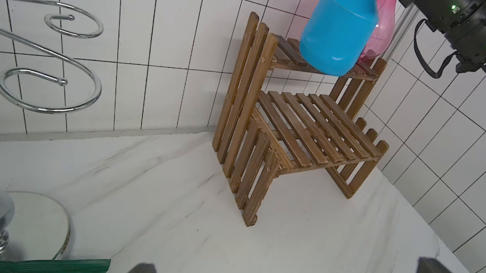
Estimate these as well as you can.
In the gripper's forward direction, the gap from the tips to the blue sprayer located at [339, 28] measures 31.6 cm.
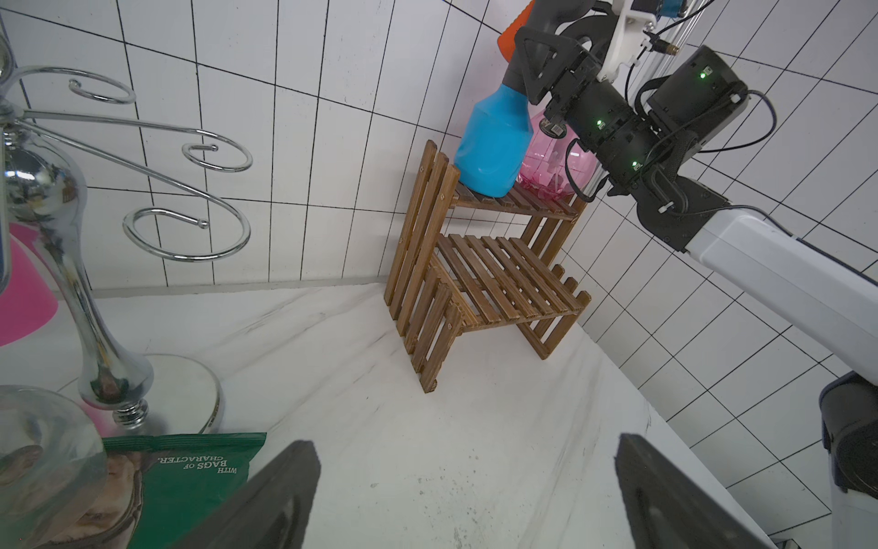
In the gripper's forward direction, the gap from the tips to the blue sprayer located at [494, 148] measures 36.5 cm.
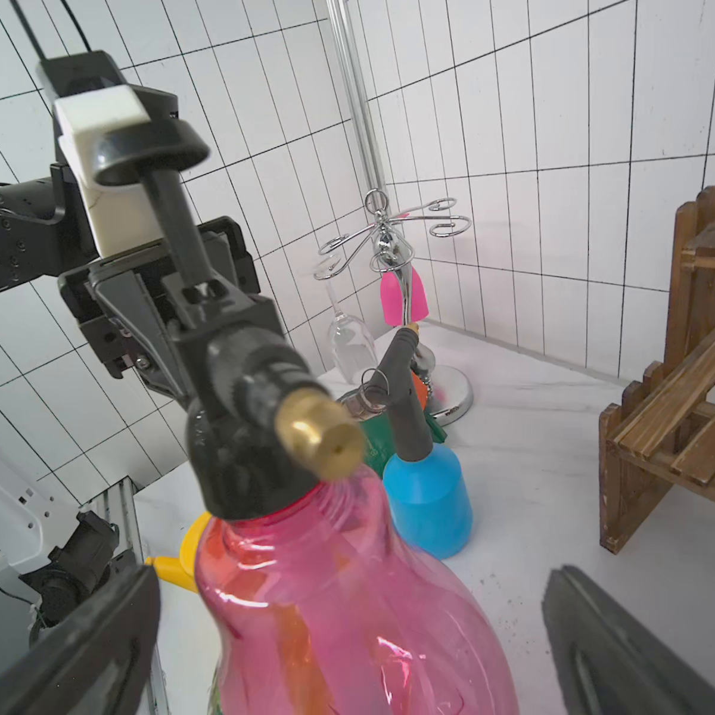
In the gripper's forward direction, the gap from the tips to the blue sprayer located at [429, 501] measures 25.9 cm.
